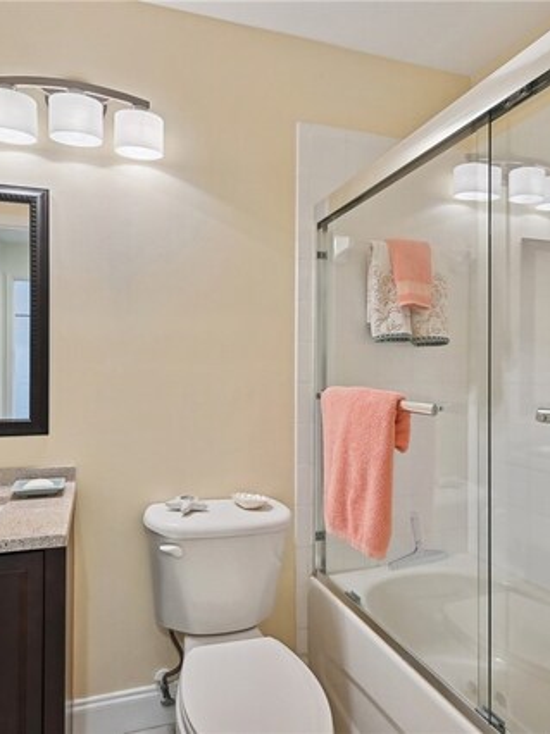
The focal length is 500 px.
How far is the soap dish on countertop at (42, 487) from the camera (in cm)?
153.0
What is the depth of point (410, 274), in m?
1.575
